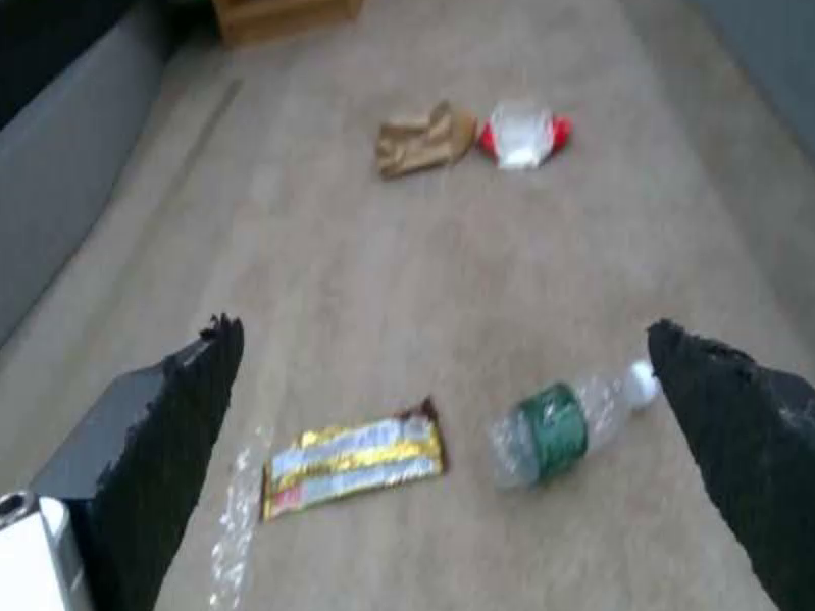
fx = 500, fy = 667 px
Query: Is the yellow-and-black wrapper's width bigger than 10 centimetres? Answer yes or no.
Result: no
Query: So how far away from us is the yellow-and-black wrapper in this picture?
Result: about 53.5 centimetres
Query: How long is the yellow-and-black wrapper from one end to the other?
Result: about 19.9 centimetres
